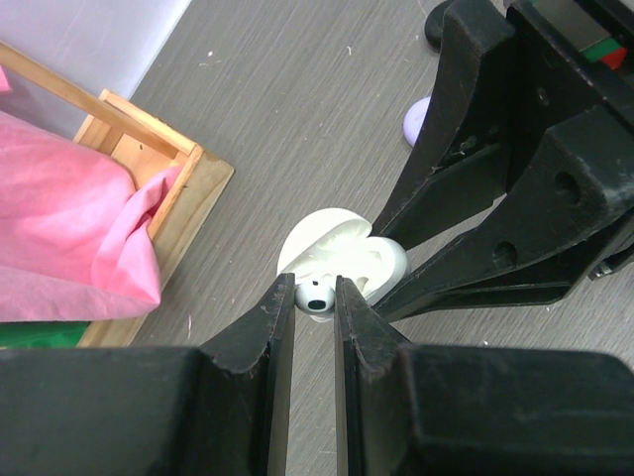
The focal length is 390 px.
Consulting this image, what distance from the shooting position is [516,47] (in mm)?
99

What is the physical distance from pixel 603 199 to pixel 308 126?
0.361m

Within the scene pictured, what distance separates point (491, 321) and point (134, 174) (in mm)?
460

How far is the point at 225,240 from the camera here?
0.424 meters

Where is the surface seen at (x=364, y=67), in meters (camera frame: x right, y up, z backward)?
(0.048, 0.177, -0.400)

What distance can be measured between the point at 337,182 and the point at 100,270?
26.5 centimetres

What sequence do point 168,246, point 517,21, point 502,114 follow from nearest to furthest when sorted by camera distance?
point 517,21 → point 502,114 → point 168,246

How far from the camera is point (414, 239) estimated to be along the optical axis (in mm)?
175

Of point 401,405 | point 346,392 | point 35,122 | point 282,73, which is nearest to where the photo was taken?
point 401,405

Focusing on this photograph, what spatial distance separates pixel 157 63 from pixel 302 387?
1.632 feet

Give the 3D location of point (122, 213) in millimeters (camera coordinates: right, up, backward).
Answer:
(-212, 28, -419)

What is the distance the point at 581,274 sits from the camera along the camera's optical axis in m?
0.124

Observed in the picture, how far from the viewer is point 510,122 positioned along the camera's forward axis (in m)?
0.127

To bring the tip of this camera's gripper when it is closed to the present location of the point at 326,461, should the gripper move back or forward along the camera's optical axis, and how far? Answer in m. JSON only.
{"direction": "forward", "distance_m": 0.168}

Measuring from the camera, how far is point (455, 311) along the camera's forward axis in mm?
303

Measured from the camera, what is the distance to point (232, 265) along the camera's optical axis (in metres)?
0.411

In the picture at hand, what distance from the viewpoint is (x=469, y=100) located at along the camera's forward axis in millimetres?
112

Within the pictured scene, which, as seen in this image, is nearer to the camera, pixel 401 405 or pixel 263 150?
pixel 401 405

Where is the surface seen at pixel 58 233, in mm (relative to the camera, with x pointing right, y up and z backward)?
(-279, 7, -415)

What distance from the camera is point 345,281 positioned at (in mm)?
135

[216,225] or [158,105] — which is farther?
[158,105]

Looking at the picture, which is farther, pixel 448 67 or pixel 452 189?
pixel 452 189

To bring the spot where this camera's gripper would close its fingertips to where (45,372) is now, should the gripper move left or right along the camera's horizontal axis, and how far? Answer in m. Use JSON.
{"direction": "left", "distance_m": 0.021}

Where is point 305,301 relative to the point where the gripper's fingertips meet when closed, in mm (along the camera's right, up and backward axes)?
(-2, -5, 11)

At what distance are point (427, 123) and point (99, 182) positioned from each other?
1.475ft

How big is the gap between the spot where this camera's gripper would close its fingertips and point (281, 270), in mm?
18

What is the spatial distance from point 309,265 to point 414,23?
33.5cm
